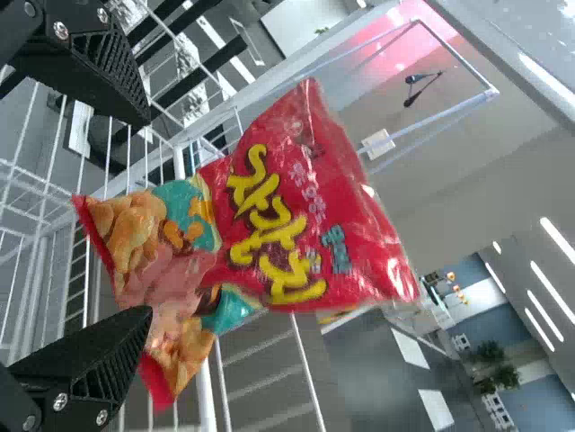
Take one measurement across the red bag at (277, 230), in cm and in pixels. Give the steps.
Physical size: about 11.7 cm
Opposite edges: (215, 262), (367, 185)
Size in pixels = sqrt((367 - 215)^2 + (262 - 185)^2) = 170 px
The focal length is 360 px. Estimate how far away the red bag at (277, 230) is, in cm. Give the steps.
Distance = focal length * physical size / size in pixels = 360 * 11.7 / 170 = 24.8 cm
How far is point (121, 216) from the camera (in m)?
0.27
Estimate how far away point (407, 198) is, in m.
1.38
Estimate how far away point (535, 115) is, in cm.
125.4
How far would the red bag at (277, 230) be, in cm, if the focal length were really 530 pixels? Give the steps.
Distance = focal length * physical size / size in pixels = 530 * 11.7 / 170 = 36.5 cm
